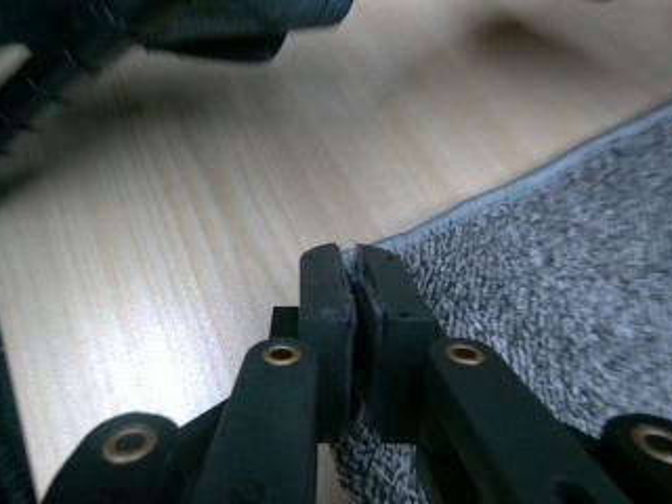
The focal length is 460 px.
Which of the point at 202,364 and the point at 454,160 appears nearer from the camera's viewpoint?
the point at 202,364

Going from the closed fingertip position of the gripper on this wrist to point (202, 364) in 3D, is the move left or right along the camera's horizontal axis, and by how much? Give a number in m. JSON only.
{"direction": "left", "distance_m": 0.037}

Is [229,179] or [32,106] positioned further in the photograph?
[229,179]

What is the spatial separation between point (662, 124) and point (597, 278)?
0.261 feet

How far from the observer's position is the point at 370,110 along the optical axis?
0.158m

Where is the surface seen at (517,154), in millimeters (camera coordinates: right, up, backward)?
(60, 32, -154)

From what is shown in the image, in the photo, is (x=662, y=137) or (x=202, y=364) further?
(x=662, y=137)

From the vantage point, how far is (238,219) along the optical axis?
5.43 inches

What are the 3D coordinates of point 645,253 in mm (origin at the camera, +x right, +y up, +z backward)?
(82, 0, -126)

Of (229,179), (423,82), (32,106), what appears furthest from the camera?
(423,82)

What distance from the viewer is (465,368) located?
2.67 inches

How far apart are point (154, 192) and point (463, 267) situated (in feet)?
0.311

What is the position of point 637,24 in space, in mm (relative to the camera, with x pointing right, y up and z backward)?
(116, 88, -183)

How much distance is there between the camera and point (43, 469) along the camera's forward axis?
0.350 ft

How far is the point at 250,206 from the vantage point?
0.458 feet

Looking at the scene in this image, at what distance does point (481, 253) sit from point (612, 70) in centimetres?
10.5

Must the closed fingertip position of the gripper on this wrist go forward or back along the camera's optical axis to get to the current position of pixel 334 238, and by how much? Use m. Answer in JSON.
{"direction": "forward", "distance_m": 0.025}

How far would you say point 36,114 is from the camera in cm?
11.4

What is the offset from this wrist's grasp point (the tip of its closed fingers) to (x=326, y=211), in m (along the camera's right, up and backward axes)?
(-0.004, 0.019, -0.028)

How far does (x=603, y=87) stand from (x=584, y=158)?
0.034 meters

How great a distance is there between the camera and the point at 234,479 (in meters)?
0.047

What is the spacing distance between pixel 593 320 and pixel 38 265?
149 millimetres

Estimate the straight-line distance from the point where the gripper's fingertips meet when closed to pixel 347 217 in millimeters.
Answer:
33

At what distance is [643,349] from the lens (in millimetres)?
108

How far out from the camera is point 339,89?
0.530 ft

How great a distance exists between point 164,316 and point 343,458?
0.064 meters

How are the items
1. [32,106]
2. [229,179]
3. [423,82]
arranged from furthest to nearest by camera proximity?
1. [423,82]
2. [229,179]
3. [32,106]
